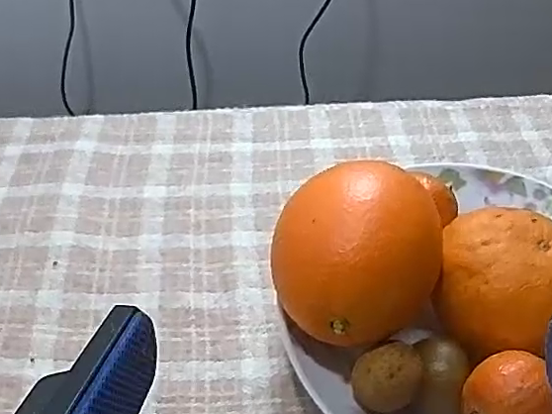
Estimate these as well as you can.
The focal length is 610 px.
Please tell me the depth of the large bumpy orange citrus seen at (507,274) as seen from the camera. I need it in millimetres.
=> about 223 millimetres
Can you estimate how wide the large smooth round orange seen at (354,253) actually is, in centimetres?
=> about 6.5 centimetres
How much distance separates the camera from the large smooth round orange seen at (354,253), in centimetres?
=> about 20.4 centimetres
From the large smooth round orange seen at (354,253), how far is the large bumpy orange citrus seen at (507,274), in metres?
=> about 0.063 metres
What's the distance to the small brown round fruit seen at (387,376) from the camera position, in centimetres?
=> about 20.5 centimetres
